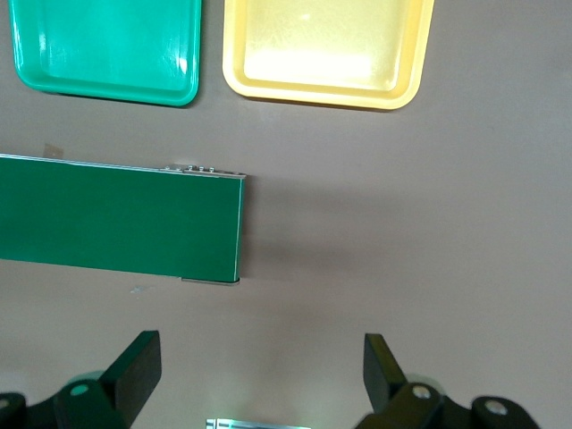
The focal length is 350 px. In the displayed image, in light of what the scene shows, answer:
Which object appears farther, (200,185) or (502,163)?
(502,163)

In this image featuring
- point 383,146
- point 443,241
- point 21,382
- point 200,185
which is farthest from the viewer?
point 21,382

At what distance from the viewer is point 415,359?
0.595 meters

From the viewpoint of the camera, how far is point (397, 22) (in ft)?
1.518

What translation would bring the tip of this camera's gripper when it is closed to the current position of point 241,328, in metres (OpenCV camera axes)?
(-0.069, 0.132, 0.426)

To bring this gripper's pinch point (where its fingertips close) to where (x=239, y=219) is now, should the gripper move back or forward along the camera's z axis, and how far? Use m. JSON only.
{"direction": "forward", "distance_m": 0.314}

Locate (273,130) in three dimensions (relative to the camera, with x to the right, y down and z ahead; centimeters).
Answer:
(-2.1, -12.6, 50.6)

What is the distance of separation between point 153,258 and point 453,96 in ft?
1.581

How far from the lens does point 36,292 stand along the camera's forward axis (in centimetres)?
58.6

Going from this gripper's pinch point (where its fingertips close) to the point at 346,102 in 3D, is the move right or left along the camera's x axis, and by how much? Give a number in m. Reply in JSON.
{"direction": "right", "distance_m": 0.090}

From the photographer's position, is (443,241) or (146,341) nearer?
(146,341)

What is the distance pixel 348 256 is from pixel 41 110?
0.514m

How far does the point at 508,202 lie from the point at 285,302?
38.0 cm

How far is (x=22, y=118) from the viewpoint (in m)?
0.513

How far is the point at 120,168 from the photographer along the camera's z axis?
459 mm

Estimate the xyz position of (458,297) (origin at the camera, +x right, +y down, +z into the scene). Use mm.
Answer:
(278, 133, 562)

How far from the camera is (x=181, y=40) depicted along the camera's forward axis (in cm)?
47.7

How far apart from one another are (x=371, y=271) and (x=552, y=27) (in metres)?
0.417

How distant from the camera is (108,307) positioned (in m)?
0.589

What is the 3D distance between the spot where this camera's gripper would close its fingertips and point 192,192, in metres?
0.336

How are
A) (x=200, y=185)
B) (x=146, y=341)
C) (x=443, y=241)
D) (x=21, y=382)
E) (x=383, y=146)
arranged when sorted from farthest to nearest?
1. (x=21, y=382)
2. (x=443, y=241)
3. (x=383, y=146)
4. (x=200, y=185)
5. (x=146, y=341)

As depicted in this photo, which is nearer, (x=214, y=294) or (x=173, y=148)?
(x=173, y=148)

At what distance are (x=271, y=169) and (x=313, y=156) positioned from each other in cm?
6.5

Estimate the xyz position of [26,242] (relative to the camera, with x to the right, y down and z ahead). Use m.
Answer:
(-0.370, 0.038, 0.483)

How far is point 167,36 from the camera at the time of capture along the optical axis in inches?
18.75

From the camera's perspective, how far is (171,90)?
19.35 inches

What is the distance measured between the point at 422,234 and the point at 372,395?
44.4 cm
